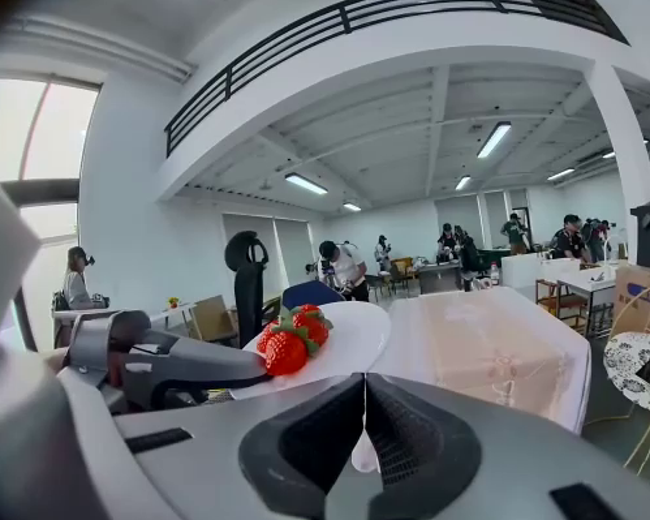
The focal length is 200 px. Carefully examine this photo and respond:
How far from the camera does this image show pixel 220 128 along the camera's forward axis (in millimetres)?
1851

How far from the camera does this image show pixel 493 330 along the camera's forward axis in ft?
1.454

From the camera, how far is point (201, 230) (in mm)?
3425

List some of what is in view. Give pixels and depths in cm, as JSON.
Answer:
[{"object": "plate", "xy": [351, 330], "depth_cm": 17.2}]

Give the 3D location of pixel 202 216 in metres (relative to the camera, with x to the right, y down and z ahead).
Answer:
(-2.269, -0.802, 3.458)

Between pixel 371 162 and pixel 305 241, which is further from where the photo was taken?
pixel 305 241

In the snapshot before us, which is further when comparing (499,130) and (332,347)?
(499,130)

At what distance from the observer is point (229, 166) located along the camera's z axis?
2.925 meters

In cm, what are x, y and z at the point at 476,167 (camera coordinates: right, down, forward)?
(352.9, -236.1, 367.6)

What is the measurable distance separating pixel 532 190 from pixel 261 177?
6.684 m

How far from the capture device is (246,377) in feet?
0.421

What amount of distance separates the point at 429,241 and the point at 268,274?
13.496ft

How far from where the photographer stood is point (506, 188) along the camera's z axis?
12.485 feet

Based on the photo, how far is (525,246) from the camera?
3.529 meters

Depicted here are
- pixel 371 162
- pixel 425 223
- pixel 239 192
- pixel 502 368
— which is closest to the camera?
pixel 502 368

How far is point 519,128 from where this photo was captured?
6.391 ft

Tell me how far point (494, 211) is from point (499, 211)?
15.9cm

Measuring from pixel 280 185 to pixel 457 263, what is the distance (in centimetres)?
383.3
